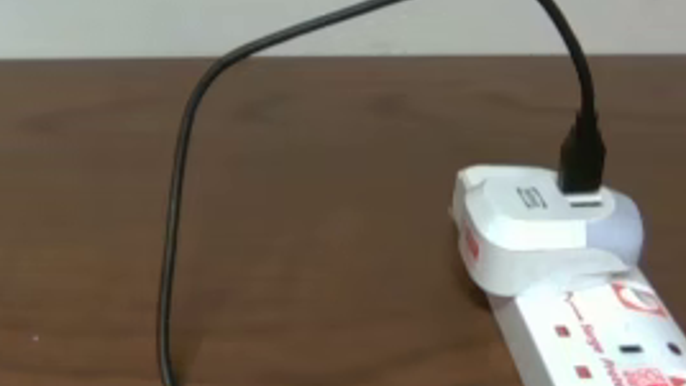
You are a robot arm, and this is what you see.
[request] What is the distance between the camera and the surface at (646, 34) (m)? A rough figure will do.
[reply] 0.64 m
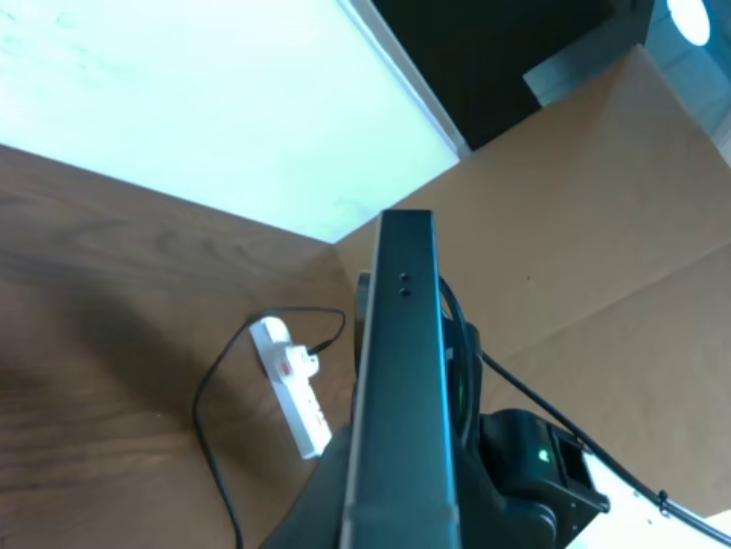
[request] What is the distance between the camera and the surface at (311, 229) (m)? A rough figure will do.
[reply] 1.08 m
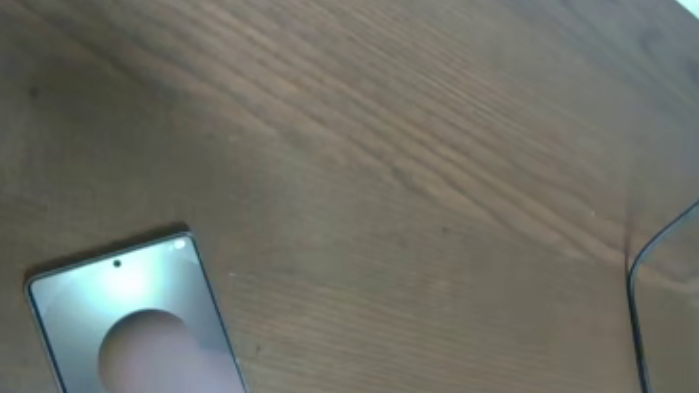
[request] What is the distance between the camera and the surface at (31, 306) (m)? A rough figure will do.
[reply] 0.26 m
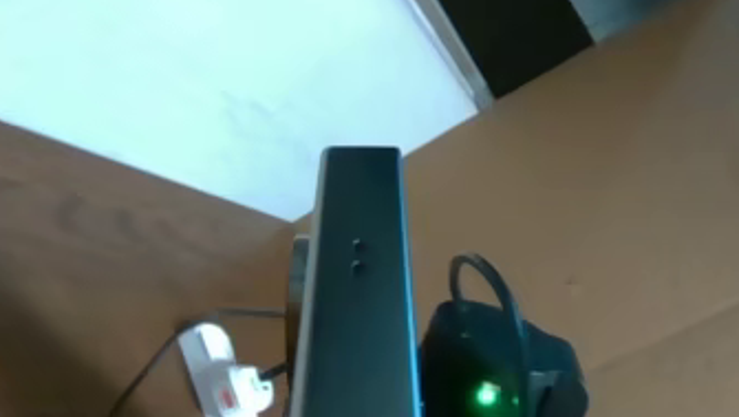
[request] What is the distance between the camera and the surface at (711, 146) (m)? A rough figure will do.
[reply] 0.97 m
